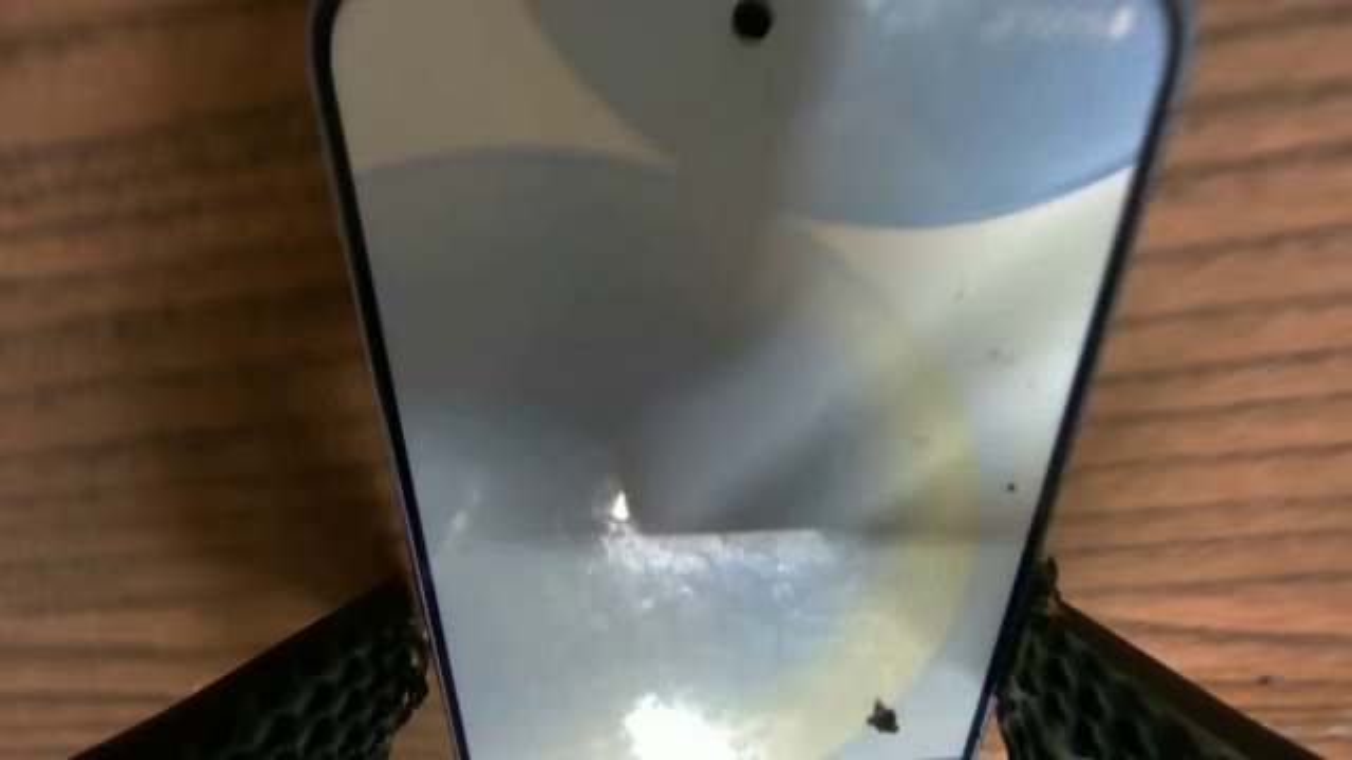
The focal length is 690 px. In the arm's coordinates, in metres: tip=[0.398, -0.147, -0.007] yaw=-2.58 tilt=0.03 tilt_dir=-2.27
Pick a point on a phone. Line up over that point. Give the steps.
Phone: at (740, 222)
Going straight down, the gripper lands at: (670, 624)
Offset right in the image ~ 0.007 m
Offset up in the image ~ 0.056 m
Image right, in the arm's axes = (cos(yaw), sin(yaw)) = (cos(-2.58), sin(-2.58)) = (-0.846, -0.533)
Image up, in the arm's axes = (-sin(yaw), cos(yaw)) = (0.533, -0.846)
Move = offset right * image right + offset up * image up = 0.007 * (-0.846, -0.533) + 0.056 * (0.533, -0.846) = (0.024, -0.051) m
New position = tip + move = (0.398, -0.147) + (0.024, -0.051) = (0.422, -0.198) m
Length of the move = sqrt(0.024**2 + (-0.051)**2) = 0.056 m
Lined up already (within 0.02 m)? 0.056 >= 0.02, so no
